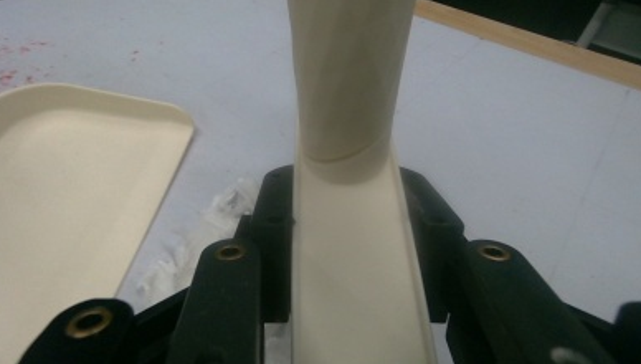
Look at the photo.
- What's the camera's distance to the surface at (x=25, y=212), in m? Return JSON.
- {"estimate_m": 0.177}
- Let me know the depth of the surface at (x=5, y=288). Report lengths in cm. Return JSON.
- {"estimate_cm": 15.0}
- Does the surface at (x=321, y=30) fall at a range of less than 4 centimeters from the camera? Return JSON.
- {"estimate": false}
